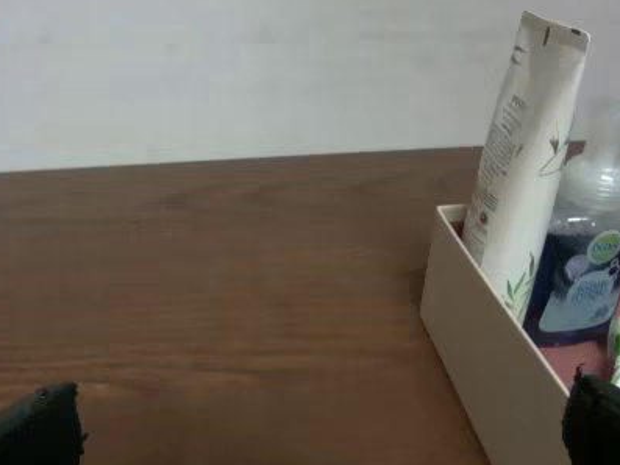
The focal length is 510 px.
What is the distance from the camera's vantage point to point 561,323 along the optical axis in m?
0.332

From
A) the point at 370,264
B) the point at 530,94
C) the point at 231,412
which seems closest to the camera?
the point at 530,94

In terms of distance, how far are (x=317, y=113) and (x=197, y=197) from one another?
0.179 metres

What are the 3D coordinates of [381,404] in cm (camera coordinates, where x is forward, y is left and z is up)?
(30.7, -4.3, -10.4)

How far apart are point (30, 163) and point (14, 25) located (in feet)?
0.489

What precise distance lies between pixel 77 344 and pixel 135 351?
0.042 meters

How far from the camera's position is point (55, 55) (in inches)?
20.37

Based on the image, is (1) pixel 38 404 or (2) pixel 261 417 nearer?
(1) pixel 38 404

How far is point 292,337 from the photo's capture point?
35.6 centimetres

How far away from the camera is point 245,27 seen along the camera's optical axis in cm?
53.5

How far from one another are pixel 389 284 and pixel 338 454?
161 mm

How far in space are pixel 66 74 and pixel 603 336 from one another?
54.8 centimetres

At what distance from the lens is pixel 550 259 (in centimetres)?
30.8

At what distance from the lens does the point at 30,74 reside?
1.714ft

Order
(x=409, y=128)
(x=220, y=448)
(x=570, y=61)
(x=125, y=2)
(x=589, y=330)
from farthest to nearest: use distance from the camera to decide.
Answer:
(x=409, y=128) > (x=125, y=2) > (x=589, y=330) > (x=220, y=448) > (x=570, y=61)

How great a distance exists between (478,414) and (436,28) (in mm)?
443

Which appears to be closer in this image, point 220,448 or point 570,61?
point 570,61

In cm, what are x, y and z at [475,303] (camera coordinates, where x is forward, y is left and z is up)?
(27.7, -9.1, -3.9)

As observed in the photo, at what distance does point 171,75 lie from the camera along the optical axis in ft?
1.796

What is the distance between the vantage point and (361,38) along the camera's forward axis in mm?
562

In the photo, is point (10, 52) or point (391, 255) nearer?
point (391, 255)

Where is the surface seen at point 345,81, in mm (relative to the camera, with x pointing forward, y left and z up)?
(586, -42, 175)

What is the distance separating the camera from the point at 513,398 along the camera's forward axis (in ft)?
0.793
